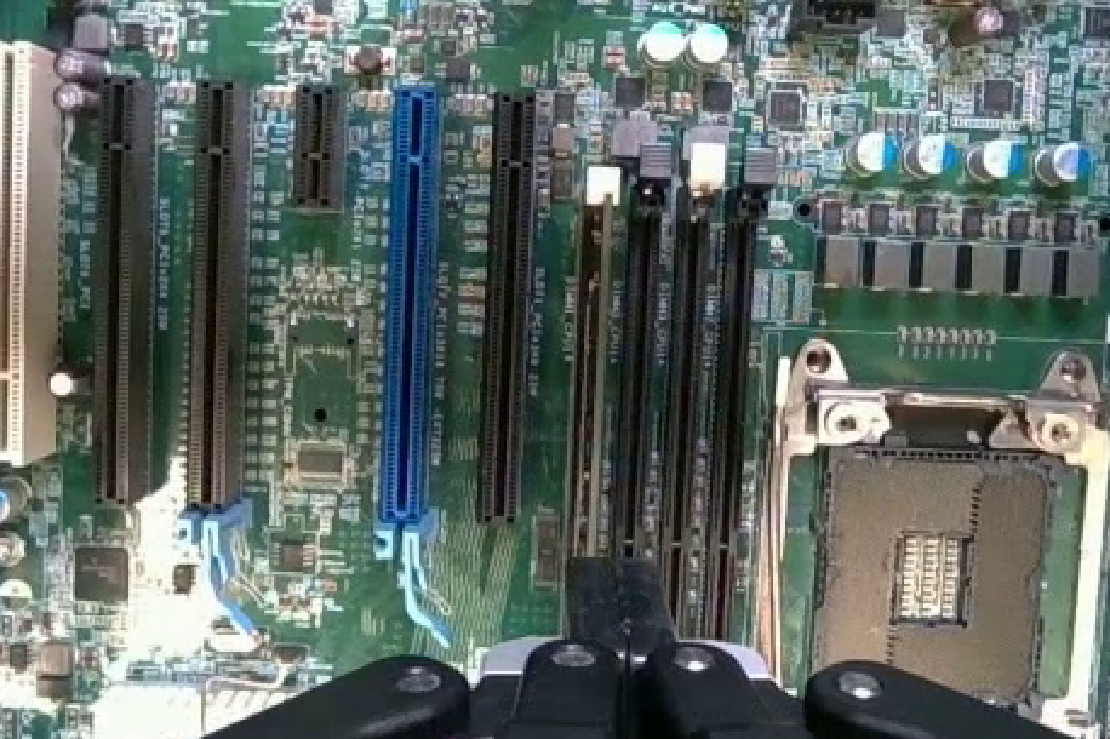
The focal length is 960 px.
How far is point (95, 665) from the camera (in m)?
0.207
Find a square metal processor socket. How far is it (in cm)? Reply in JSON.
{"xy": [934, 548], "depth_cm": 20.7}
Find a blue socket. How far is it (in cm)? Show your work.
Position in the image: (408, 308)
Endpoints: (401, 527), (417, 86)
Span in pixels = sqrt((417 - 401)**2 + (527 - 86)**2) = 441 px
Real span ~ 9.0 cm
Depth = focal length * real span / span in pixels = 960 * 9.0 / 441 = 19.6 cm
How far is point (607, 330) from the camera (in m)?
0.203
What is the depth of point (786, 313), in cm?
20.5
